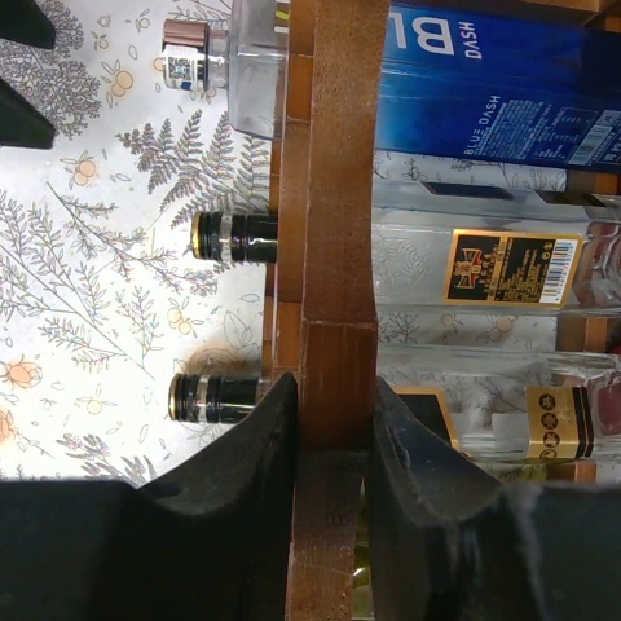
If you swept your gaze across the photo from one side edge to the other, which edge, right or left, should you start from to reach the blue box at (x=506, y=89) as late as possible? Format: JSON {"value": "left"}
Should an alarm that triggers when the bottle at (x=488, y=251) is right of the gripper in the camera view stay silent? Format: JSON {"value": "no"}
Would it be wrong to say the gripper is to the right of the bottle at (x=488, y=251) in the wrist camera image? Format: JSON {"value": "yes"}
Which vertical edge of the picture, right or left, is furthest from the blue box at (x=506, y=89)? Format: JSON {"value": "left"}
